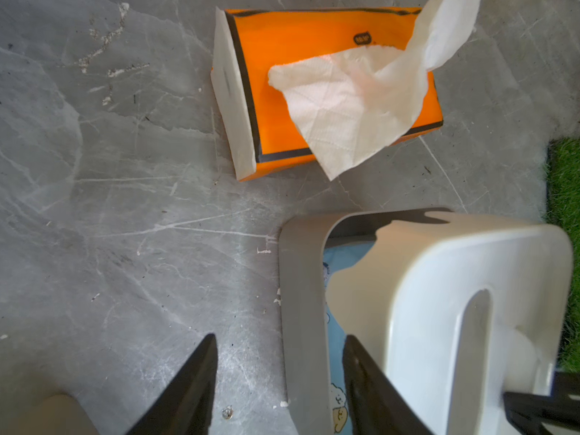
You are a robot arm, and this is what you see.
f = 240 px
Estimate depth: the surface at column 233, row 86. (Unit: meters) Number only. 0.141
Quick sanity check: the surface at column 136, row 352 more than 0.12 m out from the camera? Yes
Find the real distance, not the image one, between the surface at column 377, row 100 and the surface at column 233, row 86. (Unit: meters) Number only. 0.082
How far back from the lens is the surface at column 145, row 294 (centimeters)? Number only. 18.2
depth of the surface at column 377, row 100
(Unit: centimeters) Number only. 12.0
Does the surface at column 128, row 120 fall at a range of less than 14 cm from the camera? No
